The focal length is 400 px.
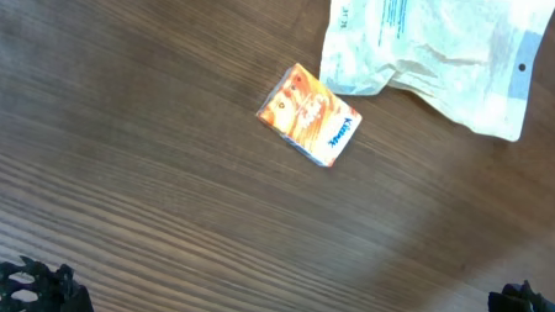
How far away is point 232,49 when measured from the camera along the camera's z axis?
1.092 ft

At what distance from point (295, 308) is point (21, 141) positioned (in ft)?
0.839

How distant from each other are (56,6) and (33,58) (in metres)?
0.041

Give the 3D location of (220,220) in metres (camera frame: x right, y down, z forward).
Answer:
(-0.047, 0.053, 0.335)

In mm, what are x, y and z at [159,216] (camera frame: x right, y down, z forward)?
(-93, 48, 321)

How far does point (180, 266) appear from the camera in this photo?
0.327 metres

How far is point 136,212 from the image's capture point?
1.037ft

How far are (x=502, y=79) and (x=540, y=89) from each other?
0.279 ft

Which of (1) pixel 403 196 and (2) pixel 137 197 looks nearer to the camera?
(2) pixel 137 197

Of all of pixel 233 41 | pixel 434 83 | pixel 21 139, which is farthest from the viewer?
pixel 434 83

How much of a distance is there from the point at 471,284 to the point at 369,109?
0.223 meters

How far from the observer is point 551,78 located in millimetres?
438

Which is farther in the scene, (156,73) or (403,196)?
(403,196)

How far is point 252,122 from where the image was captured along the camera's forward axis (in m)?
0.340

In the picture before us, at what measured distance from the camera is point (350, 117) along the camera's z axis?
33.4cm

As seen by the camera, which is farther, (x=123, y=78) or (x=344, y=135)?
(x=344, y=135)

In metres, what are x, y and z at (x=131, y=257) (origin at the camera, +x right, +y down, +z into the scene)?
(-0.114, 0.079, 0.316)

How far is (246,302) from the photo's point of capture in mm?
344

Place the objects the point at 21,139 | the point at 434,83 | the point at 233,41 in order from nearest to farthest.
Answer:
the point at 21,139
the point at 233,41
the point at 434,83

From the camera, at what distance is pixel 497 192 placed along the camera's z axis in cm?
42.0

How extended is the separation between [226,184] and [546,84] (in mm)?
376

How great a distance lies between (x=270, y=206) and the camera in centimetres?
34.7

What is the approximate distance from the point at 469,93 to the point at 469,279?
0.647 feet
